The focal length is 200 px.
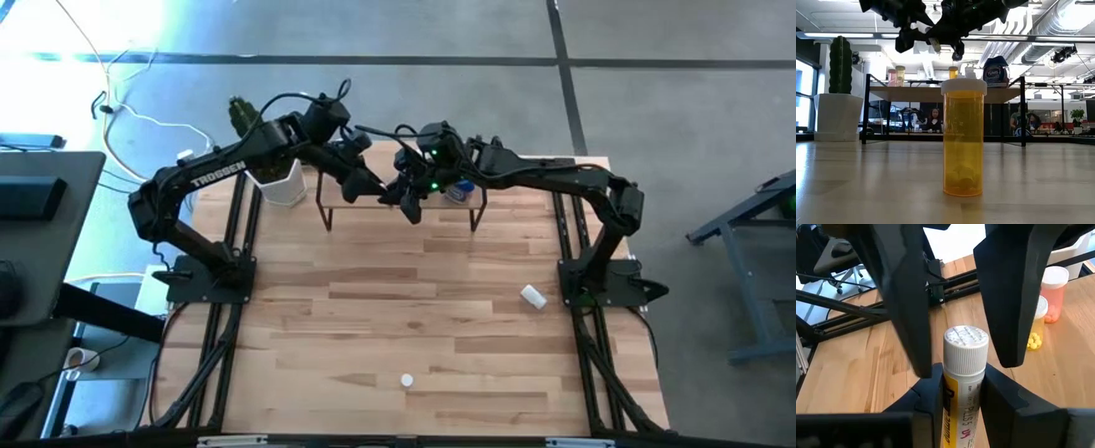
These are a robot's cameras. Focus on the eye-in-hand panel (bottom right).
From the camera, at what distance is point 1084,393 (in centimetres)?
18.3

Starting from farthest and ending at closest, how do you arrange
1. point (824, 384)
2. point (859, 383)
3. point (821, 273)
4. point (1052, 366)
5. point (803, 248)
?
point (803, 248), point (821, 273), point (824, 384), point (859, 383), point (1052, 366)

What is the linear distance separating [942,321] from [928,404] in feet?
1.451

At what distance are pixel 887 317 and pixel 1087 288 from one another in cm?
46.2

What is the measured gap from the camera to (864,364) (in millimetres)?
498

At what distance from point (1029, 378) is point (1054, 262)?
21.9 centimetres

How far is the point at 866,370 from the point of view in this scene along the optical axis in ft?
1.591

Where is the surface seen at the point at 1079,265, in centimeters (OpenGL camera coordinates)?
(17.7, 9.4, -26.9)

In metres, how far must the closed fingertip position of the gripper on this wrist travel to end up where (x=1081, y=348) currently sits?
0.163

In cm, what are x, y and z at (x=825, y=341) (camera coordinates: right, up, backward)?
(-36.5, -1.8, -60.5)

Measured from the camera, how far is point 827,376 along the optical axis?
514mm

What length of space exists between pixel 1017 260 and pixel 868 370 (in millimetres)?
467

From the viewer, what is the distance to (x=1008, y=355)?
93 millimetres

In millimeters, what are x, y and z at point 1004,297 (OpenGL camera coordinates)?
(26, 17, -91)

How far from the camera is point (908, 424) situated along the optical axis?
0.114 ft

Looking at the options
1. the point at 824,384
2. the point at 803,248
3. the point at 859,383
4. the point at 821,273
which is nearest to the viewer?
the point at 859,383

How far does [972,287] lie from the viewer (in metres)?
0.522

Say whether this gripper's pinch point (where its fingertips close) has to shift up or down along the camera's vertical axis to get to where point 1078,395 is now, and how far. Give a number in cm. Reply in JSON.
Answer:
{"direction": "down", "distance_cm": 3.5}

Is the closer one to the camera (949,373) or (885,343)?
(949,373)

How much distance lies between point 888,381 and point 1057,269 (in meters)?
0.379

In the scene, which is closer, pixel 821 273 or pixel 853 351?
pixel 853 351

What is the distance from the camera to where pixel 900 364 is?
1.517ft

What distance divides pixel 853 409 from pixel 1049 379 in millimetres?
393

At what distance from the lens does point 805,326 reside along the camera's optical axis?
1.859 ft

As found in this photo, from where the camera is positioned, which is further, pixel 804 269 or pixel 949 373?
pixel 804 269

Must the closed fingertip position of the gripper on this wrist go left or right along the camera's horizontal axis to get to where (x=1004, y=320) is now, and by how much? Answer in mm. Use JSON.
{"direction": "right", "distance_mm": 18}

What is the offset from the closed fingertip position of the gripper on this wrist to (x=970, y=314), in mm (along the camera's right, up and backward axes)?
(51, 70, -377)
